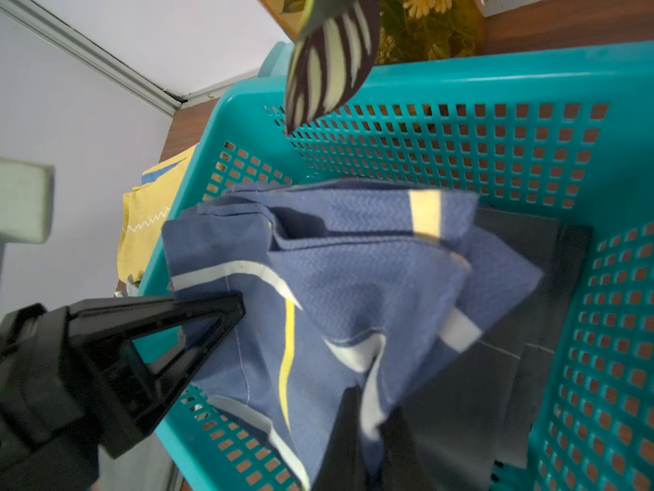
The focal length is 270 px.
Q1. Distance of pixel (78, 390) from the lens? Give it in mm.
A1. 125 millimetres

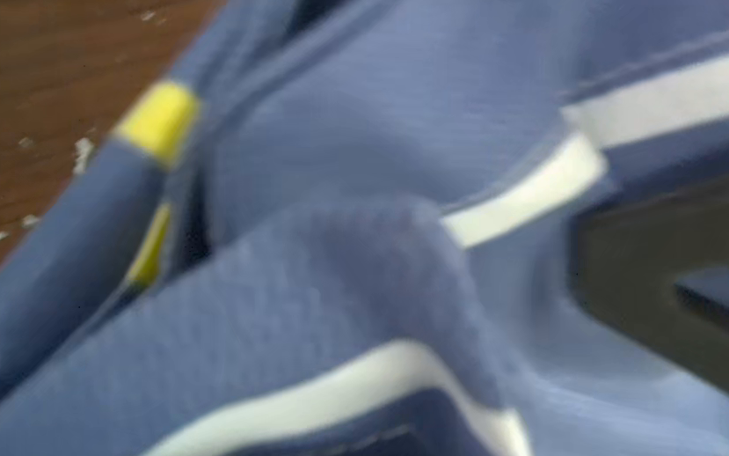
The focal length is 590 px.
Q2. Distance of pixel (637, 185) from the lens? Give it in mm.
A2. 90 millimetres

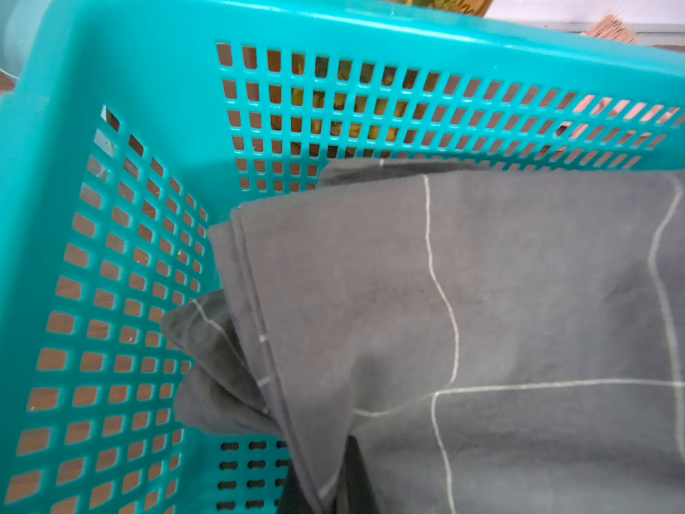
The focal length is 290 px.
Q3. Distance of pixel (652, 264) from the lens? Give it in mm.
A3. 121 millimetres

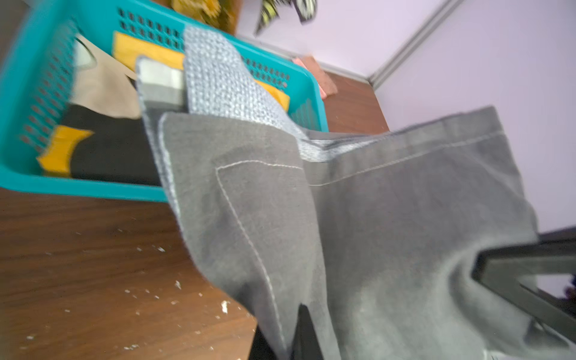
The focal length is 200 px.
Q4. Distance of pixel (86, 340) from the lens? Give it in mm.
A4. 217 millimetres

